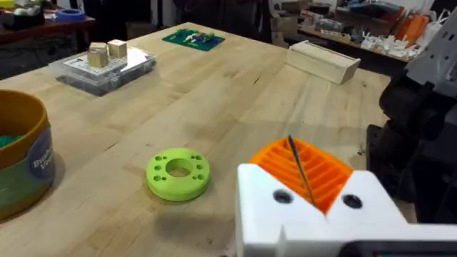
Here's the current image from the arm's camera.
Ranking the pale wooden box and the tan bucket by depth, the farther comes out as the pale wooden box.
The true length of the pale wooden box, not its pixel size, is 0.200 m.
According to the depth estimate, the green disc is 0.375 m from the camera.
